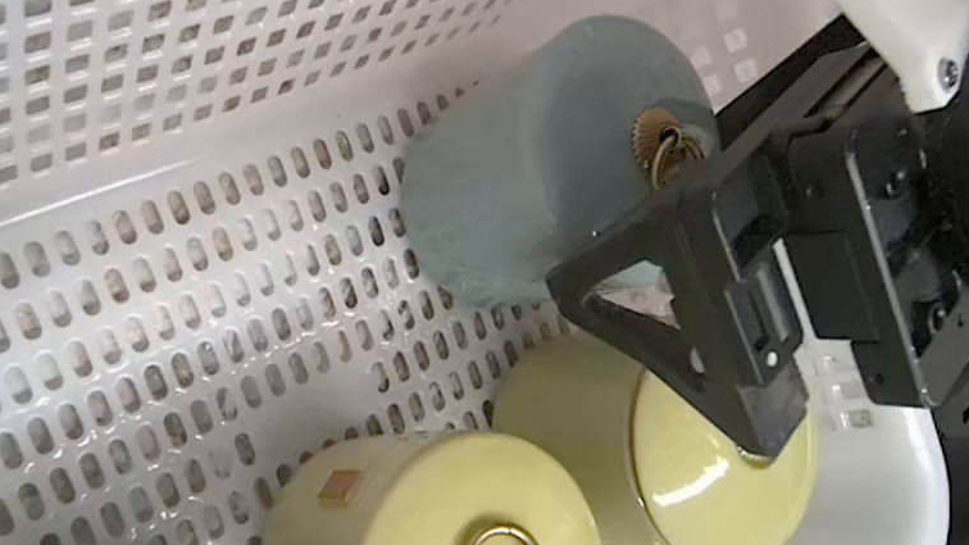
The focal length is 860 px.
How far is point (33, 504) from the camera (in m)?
0.26
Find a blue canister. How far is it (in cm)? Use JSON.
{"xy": [542, 155], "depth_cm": 24.8}
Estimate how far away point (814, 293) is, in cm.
19.6
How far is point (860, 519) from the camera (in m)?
0.32
